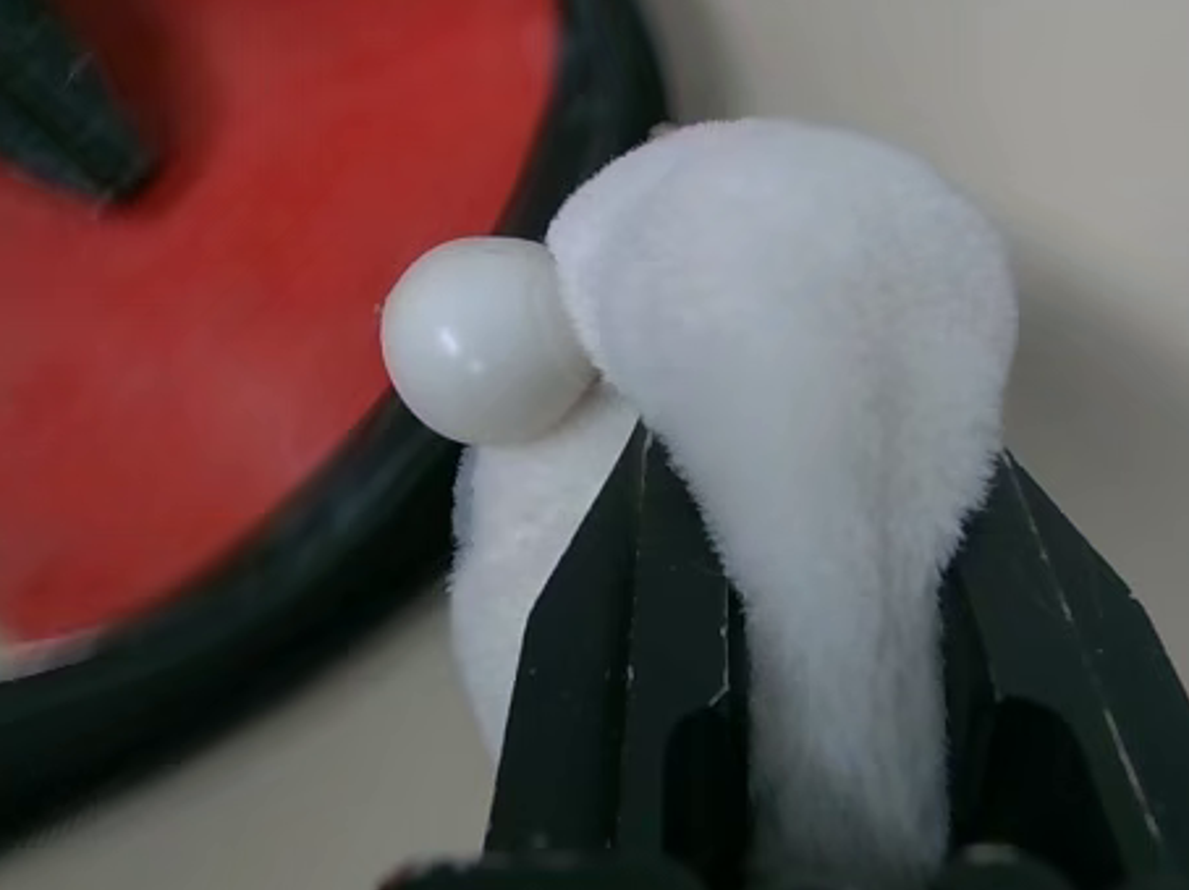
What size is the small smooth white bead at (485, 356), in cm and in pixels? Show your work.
Physical size ≈ 2.0 cm
Endpoints: (443, 245), (518, 443)
Size in pixels = √((518 − 443)² + (443 − 245)²) = 212 px
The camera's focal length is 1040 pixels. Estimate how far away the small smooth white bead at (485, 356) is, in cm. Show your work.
Depth = focal length × physical size / size in pixels = 1040 × 2.0 / 212 = 9.8 cm
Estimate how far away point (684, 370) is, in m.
0.07
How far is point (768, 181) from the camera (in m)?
0.08
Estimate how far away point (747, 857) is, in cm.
6.1
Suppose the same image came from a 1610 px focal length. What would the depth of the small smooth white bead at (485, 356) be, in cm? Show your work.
Depth = focal length × physical size / size in pixels = 1610 × 2.0 / 212 = 15.2 cm
